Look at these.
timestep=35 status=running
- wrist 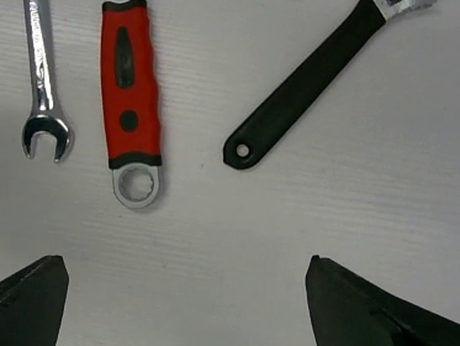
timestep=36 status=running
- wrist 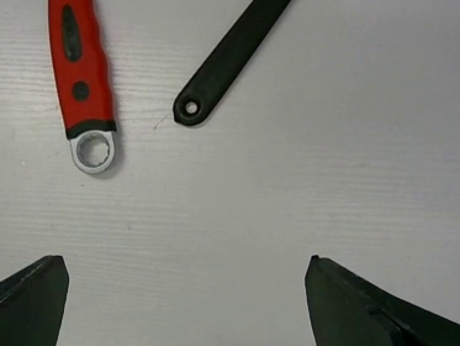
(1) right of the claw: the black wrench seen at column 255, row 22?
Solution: yes
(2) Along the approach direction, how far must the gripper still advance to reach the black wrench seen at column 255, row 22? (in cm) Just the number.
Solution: 20.7
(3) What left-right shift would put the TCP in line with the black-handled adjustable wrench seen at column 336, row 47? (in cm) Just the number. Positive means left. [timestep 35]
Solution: -9.2
